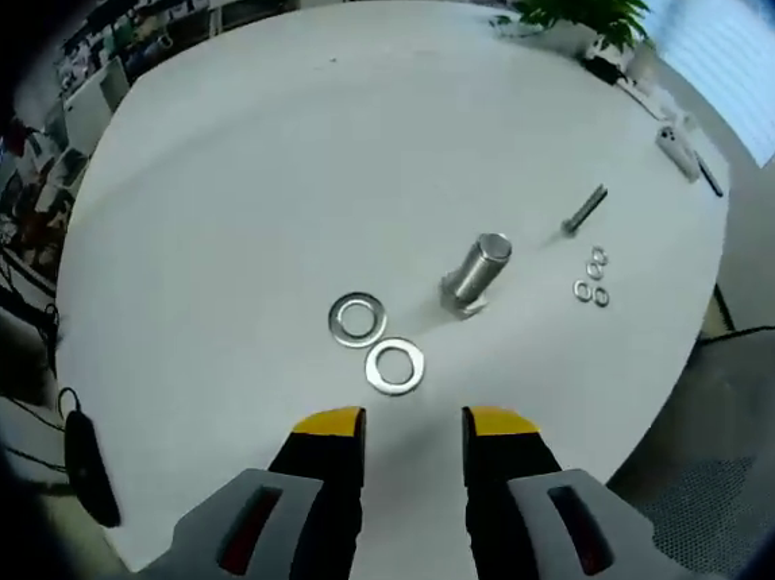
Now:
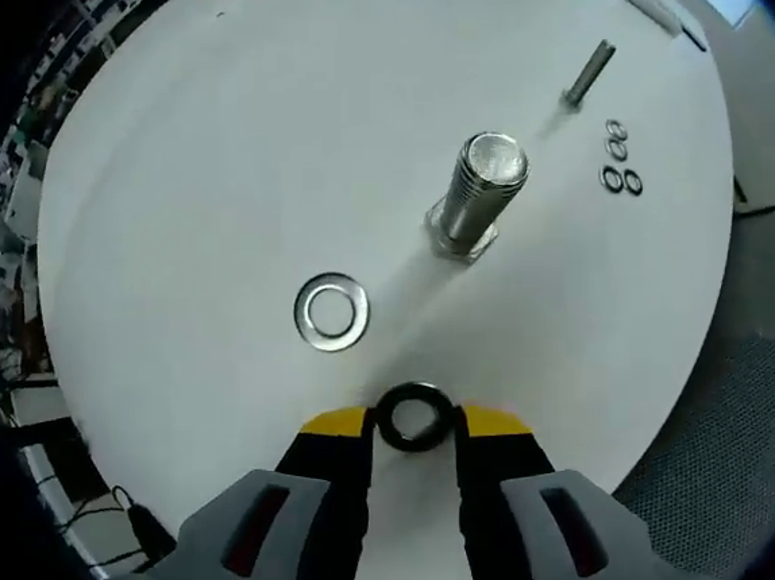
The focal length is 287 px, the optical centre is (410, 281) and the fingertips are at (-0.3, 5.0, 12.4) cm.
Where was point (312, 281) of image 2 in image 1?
[350, 295]
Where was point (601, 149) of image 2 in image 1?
[581, 267]
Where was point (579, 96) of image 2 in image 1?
[576, 225]
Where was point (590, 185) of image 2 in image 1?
[564, 291]
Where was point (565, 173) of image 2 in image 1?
[546, 278]
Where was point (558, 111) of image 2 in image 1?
[557, 233]
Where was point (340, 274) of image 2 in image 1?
[371, 296]
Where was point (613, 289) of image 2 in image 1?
[565, 369]
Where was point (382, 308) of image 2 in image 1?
[397, 328]
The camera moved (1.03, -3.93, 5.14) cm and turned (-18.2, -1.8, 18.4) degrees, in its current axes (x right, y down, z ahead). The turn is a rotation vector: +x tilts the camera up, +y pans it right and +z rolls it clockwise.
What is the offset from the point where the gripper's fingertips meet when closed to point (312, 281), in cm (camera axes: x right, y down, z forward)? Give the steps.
In image 1: (350, 295)
Lens distortion: small
Corrected for the turn = (350, 295) rotated by (18.2, 1.8, -18.4) degrees = (351, 221)
Parallax in y = 221 - 281 = -60 px
Pixels from centre = 221 - 281 = -60 px
Depth = (focal length * move down - pixels from centre * move ahead) / parallax = (287 * (-3.93) - (-60) * 5.14) / (-60) = (-1127.91 - (-308.4)) / (-60) = -819.51 / (-60) = 13.7 cm
Right of the camera: about -4.9 cm
Down from the camera: about 0.0 cm
Offset = (right, down, depth) - fingertips = (-4.9, 0.0, 13.7) - (-0.3, 5.0, 12.4) = (-4.6, -5.0, 1.3) cm
Would the fingertips close on that exact spot? no
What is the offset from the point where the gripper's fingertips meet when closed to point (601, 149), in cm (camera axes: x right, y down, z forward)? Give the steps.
In image 1: (581, 267)
Lens distortion: too large to triangulate
Depth by eye: about 14.3 cm
Right of the camera: about 12.6 cm
Down from the camera: about -8.7 cm
Offset = (right, down, depth) - fingertips = (12.6, -8.7, 14.3) - (-0.3, 5.0, 12.4) = (12.9, -13.7, 1.9) cm
Would the fingertips close on that exact spot? no
